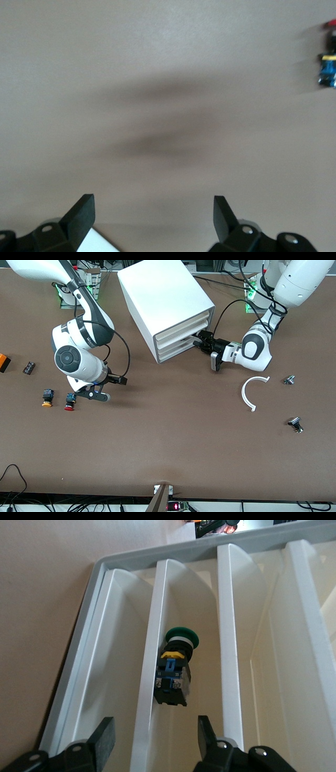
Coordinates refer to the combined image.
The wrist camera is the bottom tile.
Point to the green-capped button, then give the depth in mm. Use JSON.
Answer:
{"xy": [176, 666], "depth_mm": 190}

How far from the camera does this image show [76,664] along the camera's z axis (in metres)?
0.187

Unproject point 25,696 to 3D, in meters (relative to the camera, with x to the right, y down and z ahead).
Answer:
(-0.111, 0.037, 0.156)

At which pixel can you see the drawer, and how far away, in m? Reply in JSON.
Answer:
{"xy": [158, 614], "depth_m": 0.201}

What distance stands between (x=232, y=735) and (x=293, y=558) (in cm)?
16.8

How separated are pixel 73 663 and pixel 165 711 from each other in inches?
4.18

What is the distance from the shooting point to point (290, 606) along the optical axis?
0.643 ft

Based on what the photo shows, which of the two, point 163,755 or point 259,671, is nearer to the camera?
point 163,755

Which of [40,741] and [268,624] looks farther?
[268,624]

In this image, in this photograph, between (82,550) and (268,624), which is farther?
(268,624)

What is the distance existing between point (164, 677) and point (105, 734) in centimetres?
6.9

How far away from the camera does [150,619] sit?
0.658 feet

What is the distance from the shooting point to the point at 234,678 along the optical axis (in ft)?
0.480

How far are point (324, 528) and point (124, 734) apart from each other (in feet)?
0.983

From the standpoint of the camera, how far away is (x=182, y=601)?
27.1 cm

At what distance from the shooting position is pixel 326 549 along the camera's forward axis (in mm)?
206

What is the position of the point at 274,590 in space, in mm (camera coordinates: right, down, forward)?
(129, -70, 247)

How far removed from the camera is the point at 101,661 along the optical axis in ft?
0.681

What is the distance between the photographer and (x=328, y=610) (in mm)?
260
